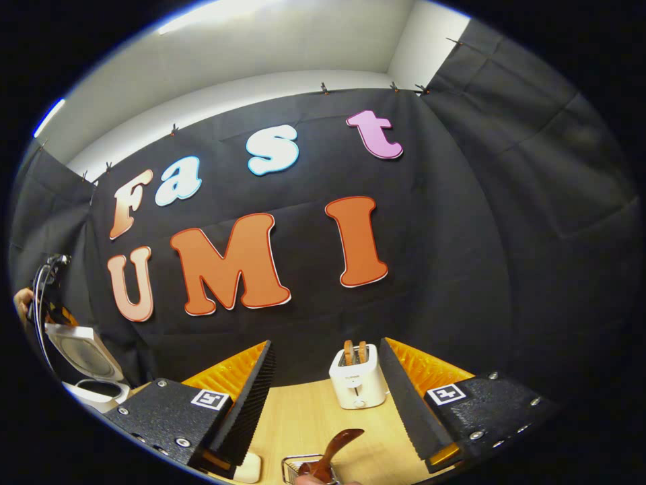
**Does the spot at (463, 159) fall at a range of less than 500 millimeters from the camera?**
No.

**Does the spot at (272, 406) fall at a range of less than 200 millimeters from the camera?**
No.

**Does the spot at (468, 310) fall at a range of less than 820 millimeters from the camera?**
Yes.

